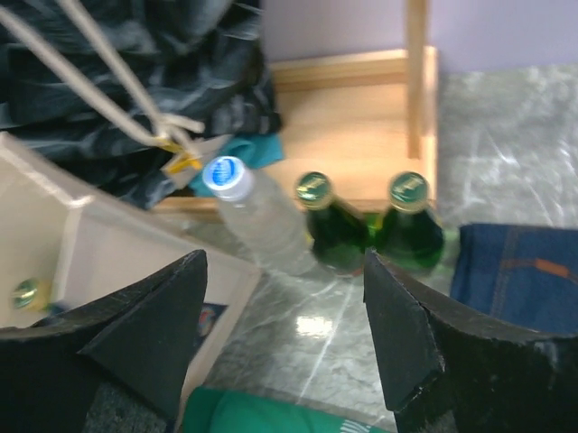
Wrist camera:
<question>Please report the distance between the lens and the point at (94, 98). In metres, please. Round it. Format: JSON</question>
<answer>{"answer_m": 0.31}</answer>
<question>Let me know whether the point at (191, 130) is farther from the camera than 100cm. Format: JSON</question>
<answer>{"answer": false}</answer>
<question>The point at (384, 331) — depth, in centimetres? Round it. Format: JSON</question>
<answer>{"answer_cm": 11}</answer>
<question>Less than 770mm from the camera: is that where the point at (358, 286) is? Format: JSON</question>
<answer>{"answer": true}</answer>
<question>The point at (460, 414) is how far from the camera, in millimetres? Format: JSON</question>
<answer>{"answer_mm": 64}</answer>
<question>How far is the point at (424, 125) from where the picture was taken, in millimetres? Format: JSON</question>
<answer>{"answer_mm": 407}</answer>
